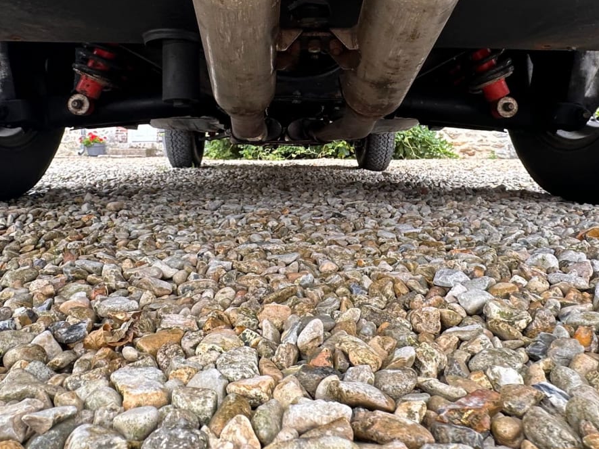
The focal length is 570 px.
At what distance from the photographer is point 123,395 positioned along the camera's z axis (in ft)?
2.13

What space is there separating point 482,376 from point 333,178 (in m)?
2.62

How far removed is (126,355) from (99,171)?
13.2 ft

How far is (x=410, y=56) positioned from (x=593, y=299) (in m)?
0.49

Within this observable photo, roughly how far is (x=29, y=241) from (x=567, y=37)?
127cm

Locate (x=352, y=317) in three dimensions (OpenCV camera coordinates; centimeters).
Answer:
(8, 13, 86)

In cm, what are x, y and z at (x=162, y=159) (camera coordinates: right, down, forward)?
(-188, -92, 761)

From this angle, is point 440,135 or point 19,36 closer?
point 19,36

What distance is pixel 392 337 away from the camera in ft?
2.65

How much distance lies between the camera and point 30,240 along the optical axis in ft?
4.35

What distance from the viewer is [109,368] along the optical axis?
2.35 feet

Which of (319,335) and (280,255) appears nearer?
(319,335)

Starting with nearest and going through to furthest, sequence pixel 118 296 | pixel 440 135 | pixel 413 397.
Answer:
1. pixel 413 397
2. pixel 118 296
3. pixel 440 135

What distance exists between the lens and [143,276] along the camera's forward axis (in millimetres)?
1067

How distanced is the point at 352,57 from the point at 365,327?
0.52 metres

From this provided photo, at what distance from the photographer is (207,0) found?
26.7 inches

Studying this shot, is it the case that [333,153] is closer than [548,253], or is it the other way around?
[548,253]

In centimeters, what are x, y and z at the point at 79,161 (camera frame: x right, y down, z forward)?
(-264, -78, 667)

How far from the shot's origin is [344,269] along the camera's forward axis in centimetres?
112

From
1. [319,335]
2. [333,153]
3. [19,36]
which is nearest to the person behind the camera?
[319,335]

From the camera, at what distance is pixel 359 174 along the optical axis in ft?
12.7

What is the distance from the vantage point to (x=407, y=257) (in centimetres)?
121

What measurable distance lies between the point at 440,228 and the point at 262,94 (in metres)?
0.70
